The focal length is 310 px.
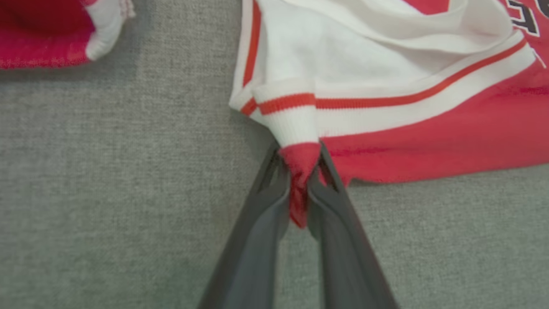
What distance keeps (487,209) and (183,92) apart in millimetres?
147

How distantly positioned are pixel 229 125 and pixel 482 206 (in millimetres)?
123

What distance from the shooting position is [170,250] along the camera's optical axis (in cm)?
10.4

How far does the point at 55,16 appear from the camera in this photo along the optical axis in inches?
3.46

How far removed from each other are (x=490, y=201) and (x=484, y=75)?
6.1 cm

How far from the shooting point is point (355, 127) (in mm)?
124

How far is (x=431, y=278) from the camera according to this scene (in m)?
0.13

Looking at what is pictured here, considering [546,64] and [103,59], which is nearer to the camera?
[103,59]

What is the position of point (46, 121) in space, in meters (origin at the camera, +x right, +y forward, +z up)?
(-0.075, 0.100, 0.011)

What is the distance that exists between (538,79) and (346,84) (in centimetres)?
12.7

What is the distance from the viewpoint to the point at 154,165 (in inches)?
4.20

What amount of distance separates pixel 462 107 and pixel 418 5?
6.2 centimetres

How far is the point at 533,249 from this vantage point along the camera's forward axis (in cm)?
14.5

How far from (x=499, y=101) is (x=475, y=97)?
2.2 centimetres

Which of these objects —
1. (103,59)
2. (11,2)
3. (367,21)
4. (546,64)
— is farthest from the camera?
(546,64)

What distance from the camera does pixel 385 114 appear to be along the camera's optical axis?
0.424 ft

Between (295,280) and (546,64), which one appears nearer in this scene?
(295,280)

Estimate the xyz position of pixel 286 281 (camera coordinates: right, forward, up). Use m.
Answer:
(0.004, 0.112, -0.045)

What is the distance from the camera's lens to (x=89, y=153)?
0.10 m

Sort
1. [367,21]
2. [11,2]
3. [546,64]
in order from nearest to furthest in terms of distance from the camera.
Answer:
[11,2] → [367,21] → [546,64]

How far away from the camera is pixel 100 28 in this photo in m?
0.09

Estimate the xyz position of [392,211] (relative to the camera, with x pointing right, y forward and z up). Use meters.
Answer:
(0.050, 0.128, -0.024)

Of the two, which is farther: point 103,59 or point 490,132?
point 490,132
